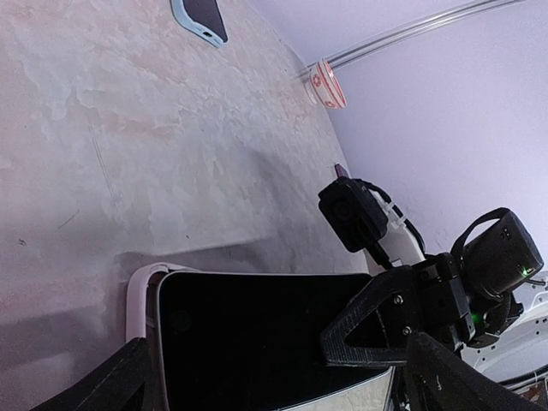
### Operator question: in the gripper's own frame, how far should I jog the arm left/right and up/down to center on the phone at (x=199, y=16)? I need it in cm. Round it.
left 7 cm / up 14 cm

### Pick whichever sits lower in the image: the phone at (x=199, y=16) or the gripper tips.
the gripper tips

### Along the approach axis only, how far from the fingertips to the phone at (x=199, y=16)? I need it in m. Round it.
0.22 m

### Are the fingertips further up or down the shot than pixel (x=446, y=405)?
up

